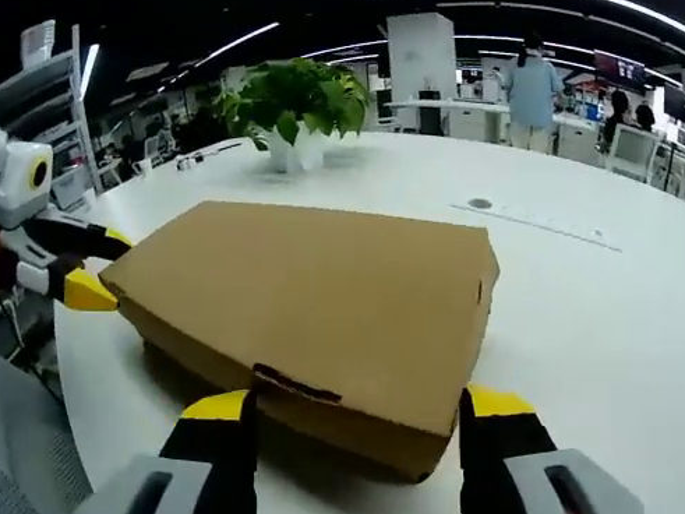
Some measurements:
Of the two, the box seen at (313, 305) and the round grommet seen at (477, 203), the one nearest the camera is the box.
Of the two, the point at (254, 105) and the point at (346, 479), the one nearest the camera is the point at (346, 479).
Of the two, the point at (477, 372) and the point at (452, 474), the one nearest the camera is the point at (452, 474).
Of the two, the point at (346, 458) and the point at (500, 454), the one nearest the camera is the point at (500, 454).
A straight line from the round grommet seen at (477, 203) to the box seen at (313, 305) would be 15.5 inches long.
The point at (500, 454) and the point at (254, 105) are 26.5 inches apart.
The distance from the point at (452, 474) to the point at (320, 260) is 6.1 inches.
